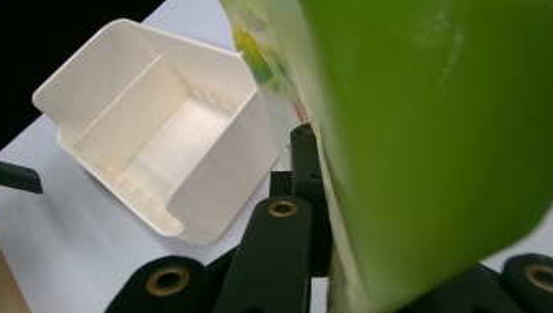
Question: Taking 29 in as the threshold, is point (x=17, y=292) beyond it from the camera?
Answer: No

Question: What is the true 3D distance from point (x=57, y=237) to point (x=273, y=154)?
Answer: About 10.1 in

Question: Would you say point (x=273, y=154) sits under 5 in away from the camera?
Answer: No

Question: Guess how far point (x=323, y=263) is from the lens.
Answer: About 3.4 in

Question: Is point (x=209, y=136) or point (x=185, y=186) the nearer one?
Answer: Point (x=185, y=186)

